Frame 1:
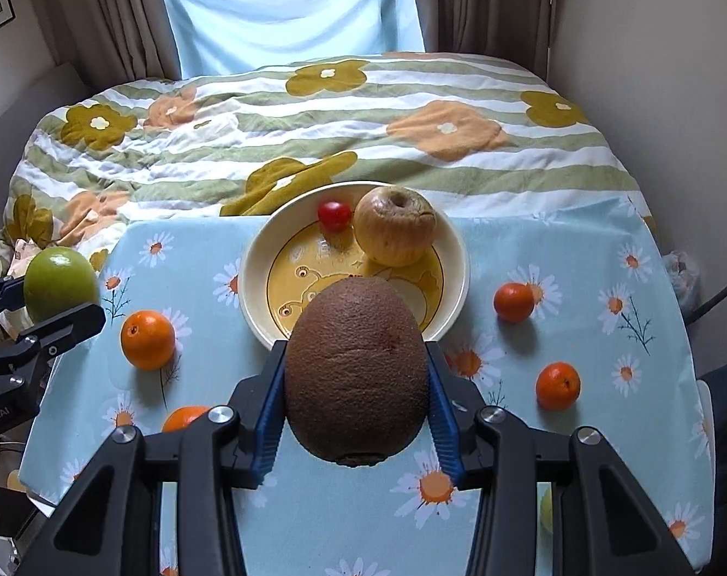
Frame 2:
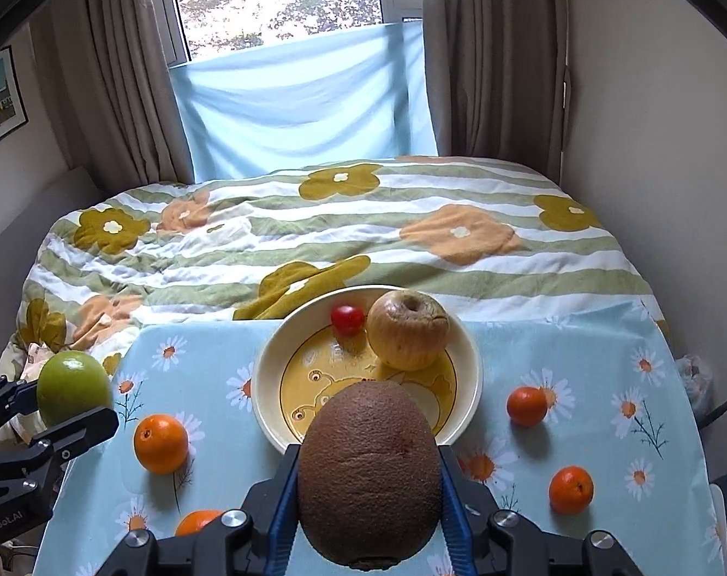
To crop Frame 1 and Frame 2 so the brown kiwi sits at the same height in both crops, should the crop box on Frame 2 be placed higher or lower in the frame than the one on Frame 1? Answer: lower
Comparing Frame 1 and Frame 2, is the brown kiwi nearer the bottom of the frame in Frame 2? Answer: yes
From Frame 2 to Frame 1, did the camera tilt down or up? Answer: down
